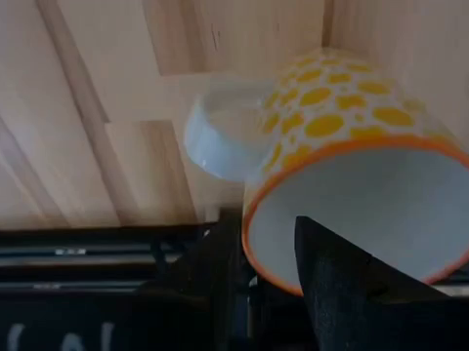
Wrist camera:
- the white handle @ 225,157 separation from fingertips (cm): 3
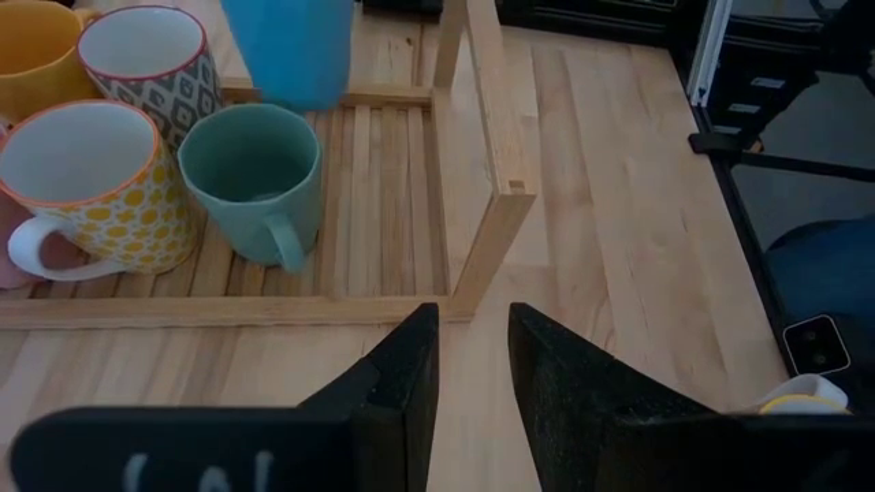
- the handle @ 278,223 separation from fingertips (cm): 21
